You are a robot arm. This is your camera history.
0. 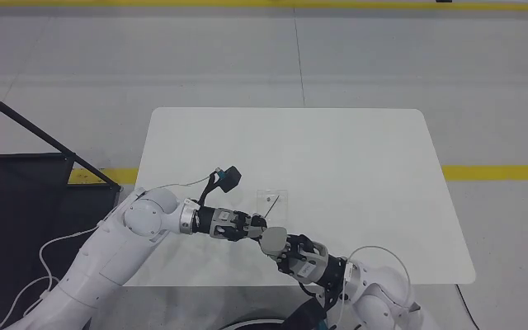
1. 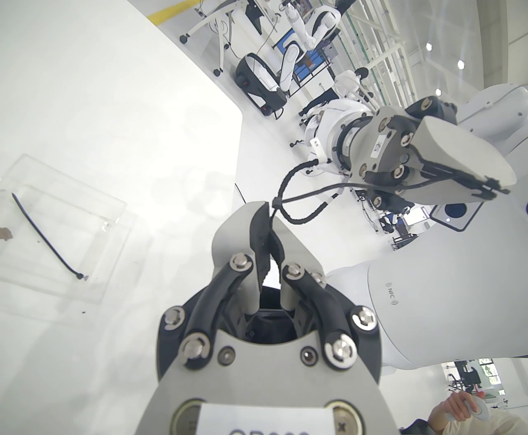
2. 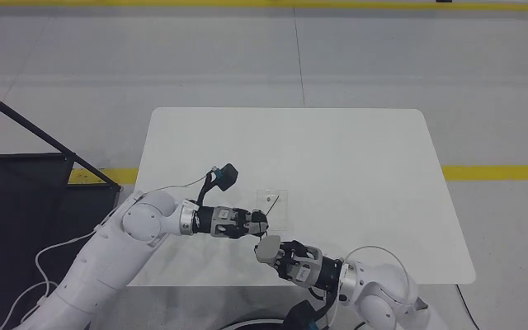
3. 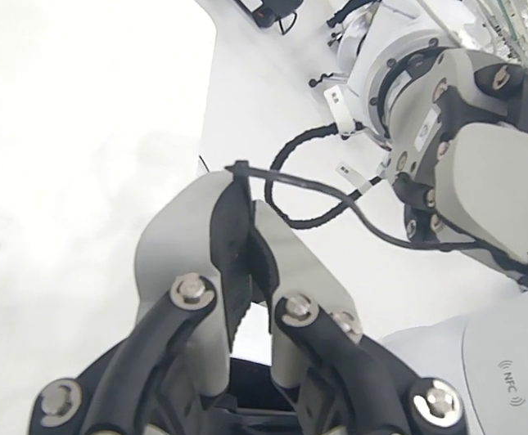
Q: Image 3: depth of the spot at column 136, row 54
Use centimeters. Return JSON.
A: {"result_cm": 44.3}
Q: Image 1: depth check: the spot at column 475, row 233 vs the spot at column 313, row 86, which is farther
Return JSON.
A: {"result": "spot at column 313, row 86"}
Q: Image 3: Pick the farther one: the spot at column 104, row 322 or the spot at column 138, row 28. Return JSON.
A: {"result": "spot at column 138, row 28"}
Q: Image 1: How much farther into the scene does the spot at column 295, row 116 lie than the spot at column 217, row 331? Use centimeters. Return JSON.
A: {"result_cm": 376.5}
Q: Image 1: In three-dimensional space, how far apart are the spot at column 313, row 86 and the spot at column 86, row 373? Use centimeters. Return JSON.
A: {"result_cm": 508.1}
